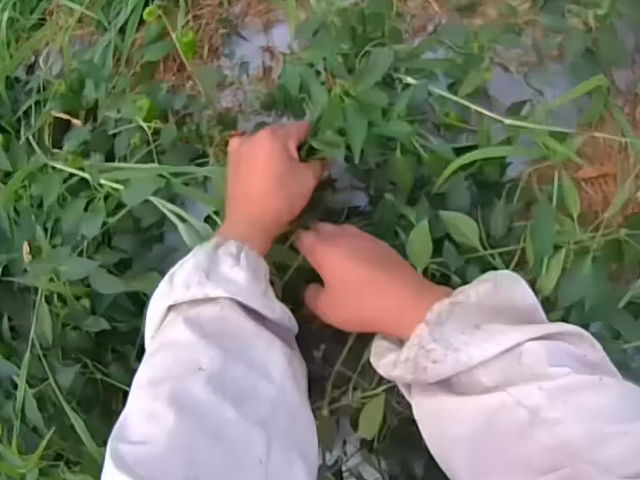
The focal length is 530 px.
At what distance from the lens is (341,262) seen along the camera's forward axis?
415 millimetres

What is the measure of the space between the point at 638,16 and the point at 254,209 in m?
0.540

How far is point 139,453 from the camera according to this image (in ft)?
0.963

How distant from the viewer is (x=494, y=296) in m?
0.350

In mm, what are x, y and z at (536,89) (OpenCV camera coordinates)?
(246, -180, 569)

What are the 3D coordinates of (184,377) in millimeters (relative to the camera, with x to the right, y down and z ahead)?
(-90, 87, 330)

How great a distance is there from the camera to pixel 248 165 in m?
0.448

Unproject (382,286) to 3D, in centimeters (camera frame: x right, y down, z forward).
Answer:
(4.6, 3.5, 39.3)

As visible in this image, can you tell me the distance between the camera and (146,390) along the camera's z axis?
326 millimetres

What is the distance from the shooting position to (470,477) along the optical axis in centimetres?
32.4

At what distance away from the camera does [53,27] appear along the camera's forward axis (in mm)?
706

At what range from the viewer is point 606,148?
22.04 inches

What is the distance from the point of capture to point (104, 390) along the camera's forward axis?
54.6 centimetres
